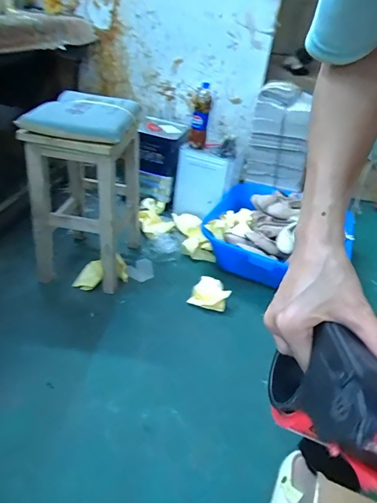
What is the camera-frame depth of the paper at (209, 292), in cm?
120.2
